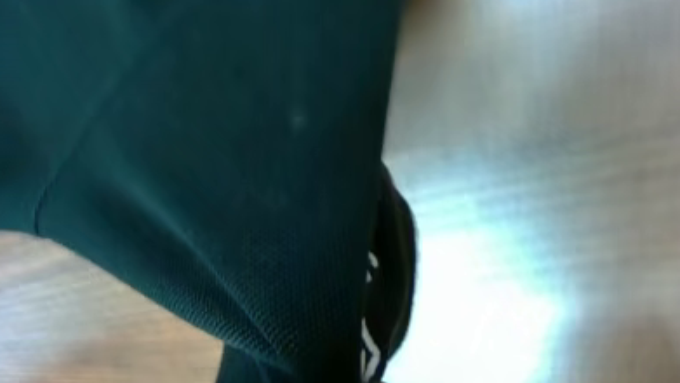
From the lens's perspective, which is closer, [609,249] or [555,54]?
[555,54]

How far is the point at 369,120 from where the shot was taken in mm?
234

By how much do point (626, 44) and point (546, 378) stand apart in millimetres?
163

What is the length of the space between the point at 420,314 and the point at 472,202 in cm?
6.8

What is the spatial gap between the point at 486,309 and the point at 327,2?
0.528ft

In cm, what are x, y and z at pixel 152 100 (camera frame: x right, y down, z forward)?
(-8.8, -4.3, 26.8)

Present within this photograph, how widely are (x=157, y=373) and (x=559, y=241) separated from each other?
258 millimetres

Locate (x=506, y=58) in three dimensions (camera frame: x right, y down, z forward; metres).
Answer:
(0.069, -0.054, 0.231)

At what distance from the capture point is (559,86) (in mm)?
229

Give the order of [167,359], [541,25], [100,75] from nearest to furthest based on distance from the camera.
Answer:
[541,25], [100,75], [167,359]

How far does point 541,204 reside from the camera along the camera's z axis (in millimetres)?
249

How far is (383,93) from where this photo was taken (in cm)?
23.3

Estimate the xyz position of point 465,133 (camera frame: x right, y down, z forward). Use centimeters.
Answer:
(5.5, -2.5, 24.7)

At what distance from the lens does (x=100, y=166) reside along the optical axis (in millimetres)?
281

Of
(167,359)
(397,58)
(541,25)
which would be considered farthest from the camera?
(167,359)

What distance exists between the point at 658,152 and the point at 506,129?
61mm

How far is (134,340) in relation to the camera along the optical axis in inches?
13.97

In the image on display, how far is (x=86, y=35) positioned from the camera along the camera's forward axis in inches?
11.05

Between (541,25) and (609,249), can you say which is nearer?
(541,25)

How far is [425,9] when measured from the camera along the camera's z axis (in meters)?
0.23

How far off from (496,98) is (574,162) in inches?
1.70

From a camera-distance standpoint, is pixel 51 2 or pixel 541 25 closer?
pixel 541 25

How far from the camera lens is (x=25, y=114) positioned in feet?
0.99
